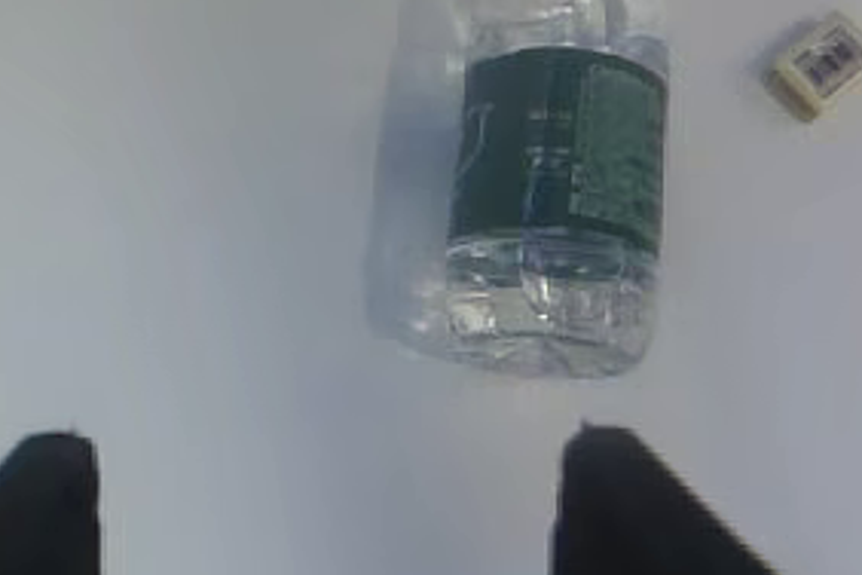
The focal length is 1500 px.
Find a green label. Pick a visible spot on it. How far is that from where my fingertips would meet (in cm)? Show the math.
Where the fingertips would meet: at (329, 538), depth ≈ 12.0 cm
Green label: at (560, 123), depth ≈ 41.3 cm
Forward = object depth - fingertip depth = 41.3 - 12.0 = 29.3 cm
Right of the fingertips ≈ 6.9 cm
Down from the fingertips ≈ -3.7 cm
Total distance = √(forward² + right² + down²) = √(29.3² + 6.9² + (-3.7)²) = 30.3 cm
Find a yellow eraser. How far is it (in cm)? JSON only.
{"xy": [832, 56], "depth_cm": 47.9}
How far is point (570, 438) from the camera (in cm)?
44.1
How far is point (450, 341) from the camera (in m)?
0.43
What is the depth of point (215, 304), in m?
0.45
